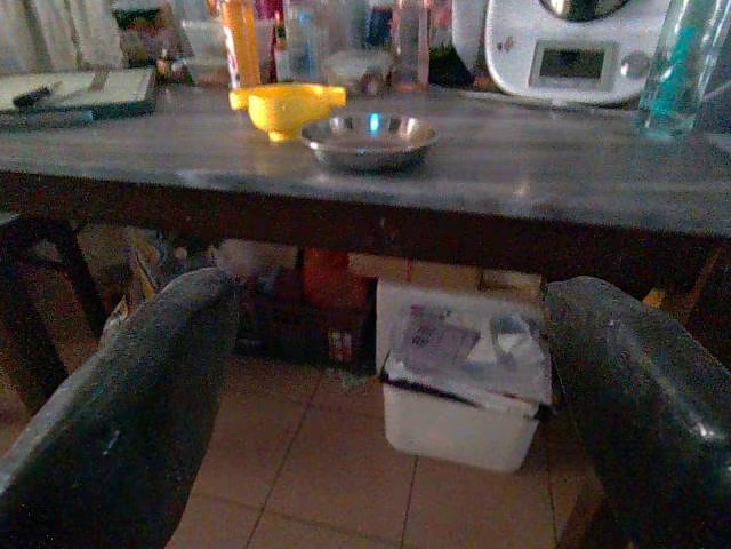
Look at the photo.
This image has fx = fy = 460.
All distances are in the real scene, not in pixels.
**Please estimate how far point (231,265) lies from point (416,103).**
About 0.648 m, straight-line.

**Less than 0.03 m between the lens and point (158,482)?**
no

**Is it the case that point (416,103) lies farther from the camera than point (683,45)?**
yes

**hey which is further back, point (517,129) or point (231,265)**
Point (231,265), it's more distant.

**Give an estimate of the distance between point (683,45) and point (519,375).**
~0.566 m

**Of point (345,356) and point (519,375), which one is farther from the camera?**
Point (345,356) is farther.

